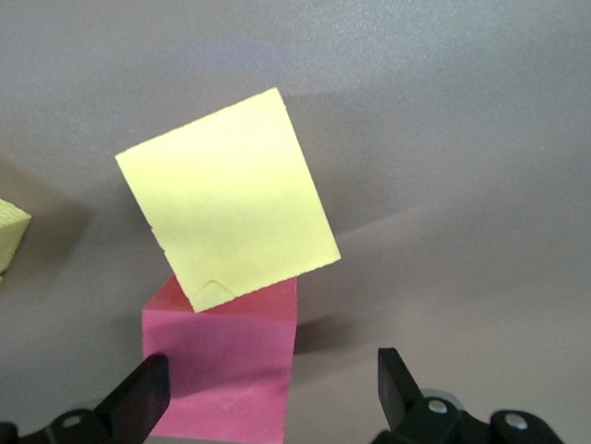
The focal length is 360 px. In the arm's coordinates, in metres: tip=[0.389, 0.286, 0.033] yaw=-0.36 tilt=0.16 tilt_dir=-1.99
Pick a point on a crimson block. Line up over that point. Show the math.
Crimson block: at (222, 365)
Going straight down, the gripper lands at: (273, 353)
Error right in the image ≈ -0.019 m
Error up in the image ≈ 0.009 m (measured in the arm's xy plane; from this camera angle, the point appears below the landing spot)
Image right, in the arm's axes = (cos(yaw), sin(yaw)) = (cos(-0.36), sin(-0.36)) = (0.936, -0.352)
Image up, in the arm's axes = (-sin(yaw), cos(yaw)) = (0.352, 0.936)
Move = error right × image right + error up × image up = -0.019 × (0.936, -0.352) + 0.009 × (0.352, 0.936) = (-0.015, 0.015) m
Target = tip + move = (0.389, 0.286) + (-0.015, 0.015) = (0.374, 0.301) m
Distance to move = √((-0.015)² + 0.015²) = 0.021 m
Already lined up (within 0.02 m)? 0.021 ≥ 0.02, so no
